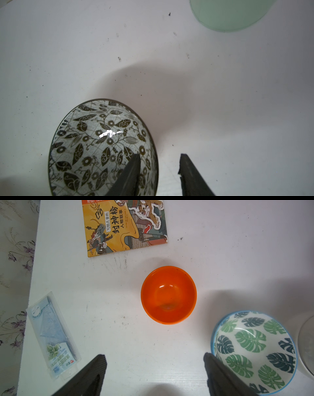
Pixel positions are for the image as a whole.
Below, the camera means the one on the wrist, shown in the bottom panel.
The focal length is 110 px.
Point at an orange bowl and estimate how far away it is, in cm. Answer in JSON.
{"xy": [169, 295], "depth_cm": 26.6}
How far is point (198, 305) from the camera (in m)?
0.265
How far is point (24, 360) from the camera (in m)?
0.300
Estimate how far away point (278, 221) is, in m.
0.269
